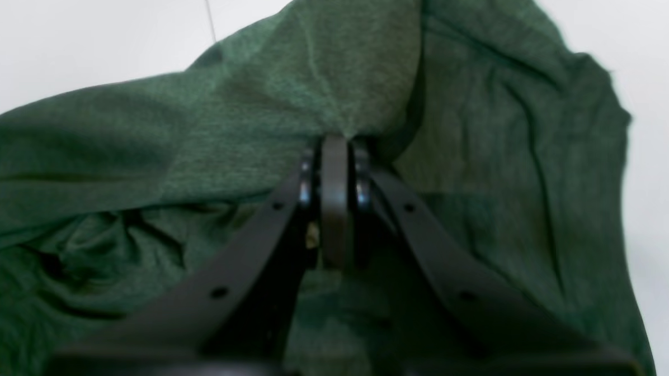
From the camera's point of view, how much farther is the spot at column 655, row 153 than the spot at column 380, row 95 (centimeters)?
2.5 centimetres
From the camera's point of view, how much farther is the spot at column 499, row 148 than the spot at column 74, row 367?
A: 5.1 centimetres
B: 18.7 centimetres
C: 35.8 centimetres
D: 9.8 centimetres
D
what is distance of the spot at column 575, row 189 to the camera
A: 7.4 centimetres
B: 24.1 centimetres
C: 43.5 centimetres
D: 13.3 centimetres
D
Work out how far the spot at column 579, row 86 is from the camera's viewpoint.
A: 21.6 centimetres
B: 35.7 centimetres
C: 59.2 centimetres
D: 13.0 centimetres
D
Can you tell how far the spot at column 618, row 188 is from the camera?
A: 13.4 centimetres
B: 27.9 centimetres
A
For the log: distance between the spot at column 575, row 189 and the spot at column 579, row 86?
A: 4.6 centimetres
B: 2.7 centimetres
A
